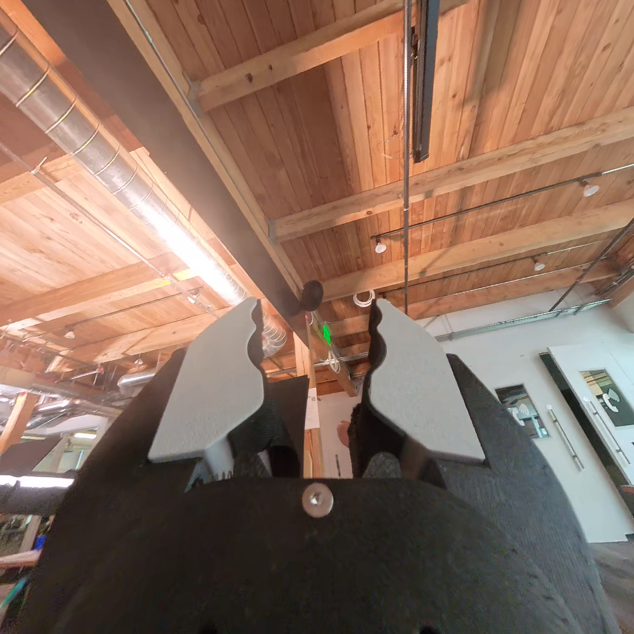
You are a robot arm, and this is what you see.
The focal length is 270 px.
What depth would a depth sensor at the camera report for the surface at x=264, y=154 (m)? 2.32 m, roughly.
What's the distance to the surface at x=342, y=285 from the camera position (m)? Looks like 3.75 m.
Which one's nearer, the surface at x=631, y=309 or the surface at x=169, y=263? The surface at x=169, y=263 is closest.
